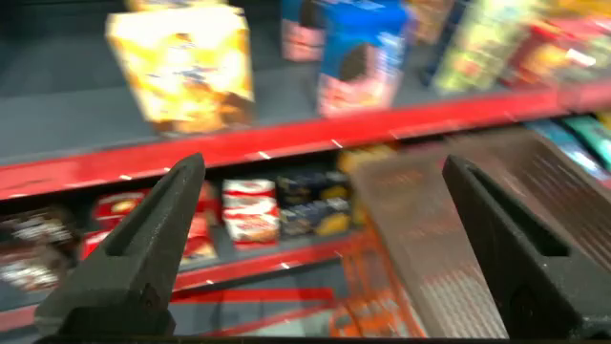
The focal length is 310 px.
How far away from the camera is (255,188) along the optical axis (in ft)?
1.982

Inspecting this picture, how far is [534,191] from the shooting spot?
513 mm

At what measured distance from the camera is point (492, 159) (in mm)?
524

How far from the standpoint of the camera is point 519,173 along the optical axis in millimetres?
525
